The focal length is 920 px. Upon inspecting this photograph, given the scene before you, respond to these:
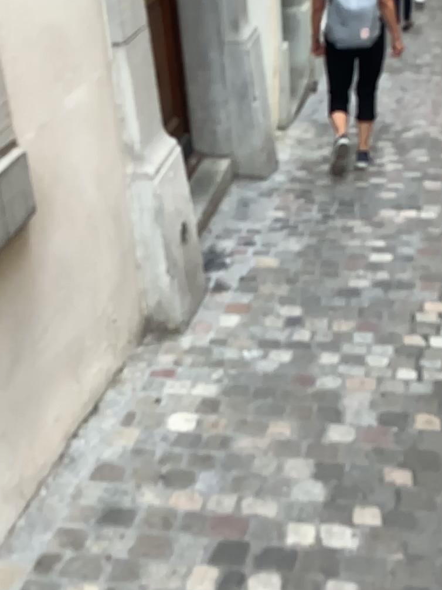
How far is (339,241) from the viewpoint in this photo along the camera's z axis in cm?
429

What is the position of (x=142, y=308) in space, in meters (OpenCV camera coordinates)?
(-0.30, 0.05, 3.47)

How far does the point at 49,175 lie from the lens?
260 centimetres

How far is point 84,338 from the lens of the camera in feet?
9.72

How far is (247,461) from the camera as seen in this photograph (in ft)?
8.75

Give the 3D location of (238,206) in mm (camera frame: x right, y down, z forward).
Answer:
(93, -465, 4816)

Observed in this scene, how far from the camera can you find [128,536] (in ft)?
7.75

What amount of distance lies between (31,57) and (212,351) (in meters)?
1.30

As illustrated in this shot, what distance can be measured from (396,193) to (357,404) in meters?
2.22

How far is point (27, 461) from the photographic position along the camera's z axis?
2577mm

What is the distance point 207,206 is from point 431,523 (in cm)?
275

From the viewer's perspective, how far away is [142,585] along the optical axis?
2.19 m

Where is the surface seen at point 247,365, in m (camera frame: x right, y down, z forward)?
(0.09, 0.24, 3.21)

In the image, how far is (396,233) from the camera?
14.3ft

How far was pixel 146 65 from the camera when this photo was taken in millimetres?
3363
